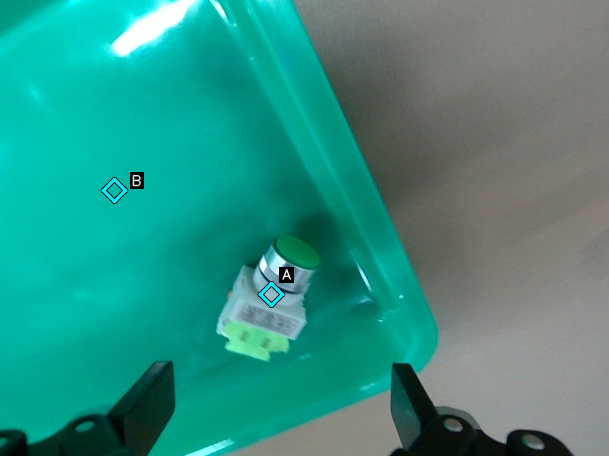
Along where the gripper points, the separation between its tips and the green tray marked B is 20 millimeters.
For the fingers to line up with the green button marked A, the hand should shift 7 millimeters to the left.
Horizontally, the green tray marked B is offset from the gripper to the left.
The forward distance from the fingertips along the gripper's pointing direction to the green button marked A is 18 millimeters.
